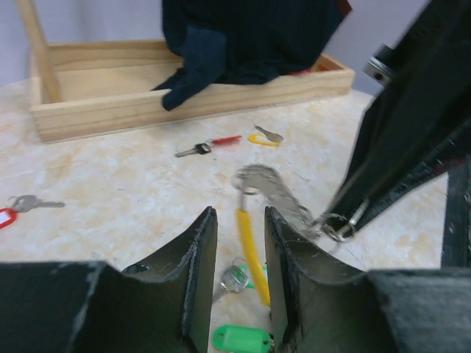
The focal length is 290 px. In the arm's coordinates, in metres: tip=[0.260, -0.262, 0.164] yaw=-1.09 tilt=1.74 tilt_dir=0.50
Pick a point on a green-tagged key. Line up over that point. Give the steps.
Green-tagged key: pixel (229, 338)
Going straight down, the gripper lands at: (227, 326)
Offset right in the image ≈ 0.002 m
Offset up in the image ≈ -0.010 m
Image right, in the arm's axes = (cos(yaw), sin(yaw)) = (cos(-1.09), sin(-1.09)) = (0.462, -0.887)
Image up, in the arm's axes = (-sin(yaw), cos(yaw)) = (0.887, 0.462)
Move = offset right × image right + offset up × image up = 0.002 × (0.462, -0.887) + (-0.010) × (0.887, 0.462) = (-0.008, -0.006) m
New position = tip + move = (0.260, -0.262) + (-0.008, -0.006) = (0.252, -0.268) m
Distance to move = √((-0.008)² + (-0.006)²) = 0.010 m
Lined up before the move (within 0.02 m)? 0.010 < 0.02, so yes
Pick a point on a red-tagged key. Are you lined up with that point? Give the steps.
Red-tagged key: pixel (9, 215)
Going straight down, the gripper lands at: (227, 326)
Offset right in the image ≈ -0.238 m
Offset up in the image ≈ 0.098 m
Image right, in the arm's axes = (cos(yaw), sin(yaw)) = (cos(-1.09), sin(-1.09)) = (0.462, -0.887)
Image up, in the arm's axes = (-sin(yaw), cos(yaw)) = (0.887, 0.462)
Move = offset right × image right + offset up × image up = -0.238 × (0.462, -0.887) + 0.098 × (0.887, 0.462) = (-0.023, 0.256) m
New position = tip + move = (0.260, -0.262) + (-0.023, 0.256) = (0.237, -0.006) m
Distance to move = √((-0.023)² + 0.256²) = 0.257 m
Lined up (within 0.02 m)? 0.257 ≥ 0.02, so no
